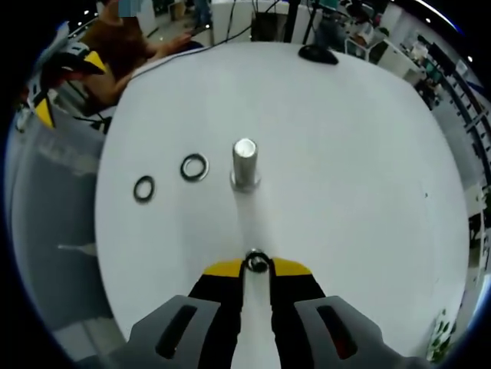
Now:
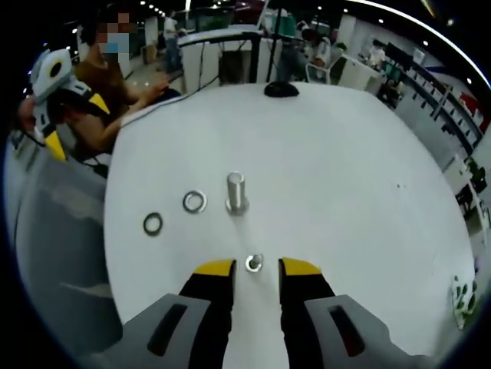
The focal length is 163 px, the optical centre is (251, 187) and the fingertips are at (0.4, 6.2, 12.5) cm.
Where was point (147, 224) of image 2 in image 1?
[138, 188]
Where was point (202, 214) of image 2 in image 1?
[201, 183]
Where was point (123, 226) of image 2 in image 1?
[114, 188]
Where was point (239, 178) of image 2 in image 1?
[250, 150]
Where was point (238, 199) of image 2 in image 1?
[246, 174]
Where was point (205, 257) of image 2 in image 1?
[200, 235]
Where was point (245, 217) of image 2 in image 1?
[251, 195]
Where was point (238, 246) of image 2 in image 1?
[238, 228]
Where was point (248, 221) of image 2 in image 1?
[255, 201]
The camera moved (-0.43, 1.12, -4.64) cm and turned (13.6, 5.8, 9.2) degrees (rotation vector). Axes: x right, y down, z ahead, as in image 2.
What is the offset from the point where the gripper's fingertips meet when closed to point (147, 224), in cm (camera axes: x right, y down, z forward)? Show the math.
Match in image 1: (138, 188)
Lens distortion: large, but it mostly cancels out here
With the camera's turn undone = (138, 188) rotated by (-13.6, -5.8, -9.2) degrees = (111, 251)
Parallax in x = 111 - 147 = -36 px
Pixels from centre = 111 - 251 = -140 px
Depth = (focal length · move right - pixels from centre · move ahead) / parallax = (163 · (-0.43) - (-140) · (-4.64)) / (-36) = (-70.09 - 649.6) / (-36) = -719.69 / (-36) = 20.0 cm
Right of the camera ≈ -15.2 cm
Down from the camera ≈ 5.3 cm
From the fingertips = (right, down, depth) - fingertips = (-15.2, 5.3, 20.0) - (0.4, 6.2, 12.5) = (-15.6, -0.9, 7.5) cm
Between the fingers? no
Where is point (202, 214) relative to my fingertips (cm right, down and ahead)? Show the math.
Match in image 1: (201, 183)
Lens distortion: small
With the camera's turn undone = (201, 183) rotated by (-13.6, -5.8, -9.2) degrees = (184, 233)
Parallax in y = 233 - 214 = 19 px
Pixels from centre = 233 - 187 = 46 px
Depth = (focal length · move down - pixels from centre · move ahead) / parallax = (163 · 1.12 - 46 · (-4.64)) / 19 = (182.56 - (-213.44)) / 19 = 396 / 19 = 20.8 cm
Right of the camera ≈ -6.5 cm
Down from the camera ≈ 3.6 cm
From the fingertips = (right, down, depth) - fingertips = (-6.5, 3.6, 20.8) - (0.4, 6.2, 12.5) = (-6.9, -2.6, 8.3) cm
Between the fingers? no
